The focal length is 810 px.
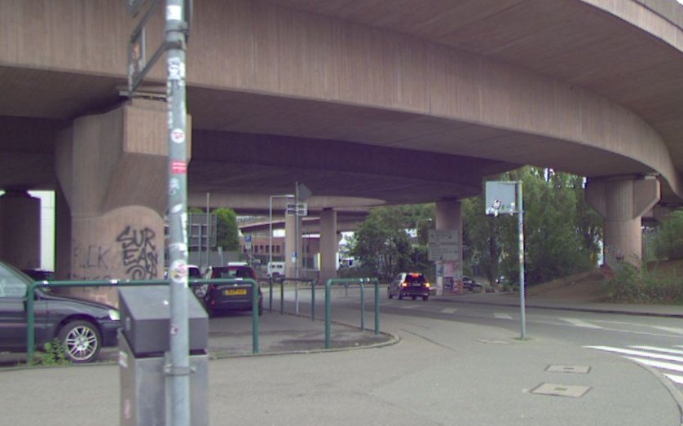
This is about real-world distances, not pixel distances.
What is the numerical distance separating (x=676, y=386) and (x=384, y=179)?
33.9 metres

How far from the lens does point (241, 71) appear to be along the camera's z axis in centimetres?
1763

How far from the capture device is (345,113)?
2135 cm

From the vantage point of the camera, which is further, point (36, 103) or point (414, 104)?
point (414, 104)

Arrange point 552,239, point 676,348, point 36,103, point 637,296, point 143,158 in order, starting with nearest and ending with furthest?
point 676,348 → point 143,158 → point 36,103 → point 637,296 → point 552,239

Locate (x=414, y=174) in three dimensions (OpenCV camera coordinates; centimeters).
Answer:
(378, -192, 4218)

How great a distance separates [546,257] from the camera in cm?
6274

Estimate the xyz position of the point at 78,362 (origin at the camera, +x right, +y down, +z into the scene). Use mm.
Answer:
(-3326, 1812, 10117)

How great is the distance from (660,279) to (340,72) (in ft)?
83.5

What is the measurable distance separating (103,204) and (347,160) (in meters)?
21.0

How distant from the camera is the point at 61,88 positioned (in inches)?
647

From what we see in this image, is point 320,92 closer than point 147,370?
No

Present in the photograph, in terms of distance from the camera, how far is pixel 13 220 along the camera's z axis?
32.2 meters

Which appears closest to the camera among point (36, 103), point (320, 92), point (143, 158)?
point (143, 158)

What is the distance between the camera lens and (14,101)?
17138 millimetres

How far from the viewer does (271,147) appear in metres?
32.8

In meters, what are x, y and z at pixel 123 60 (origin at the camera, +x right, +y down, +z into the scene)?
(-4.26, -2.86, 15.85)

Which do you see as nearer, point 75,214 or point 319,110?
point 75,214

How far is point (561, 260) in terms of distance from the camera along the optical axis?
61696 mm

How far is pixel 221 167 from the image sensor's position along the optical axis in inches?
1280

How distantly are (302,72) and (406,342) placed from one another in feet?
25.8

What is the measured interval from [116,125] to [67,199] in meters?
2.81

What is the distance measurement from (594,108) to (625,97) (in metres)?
3.55
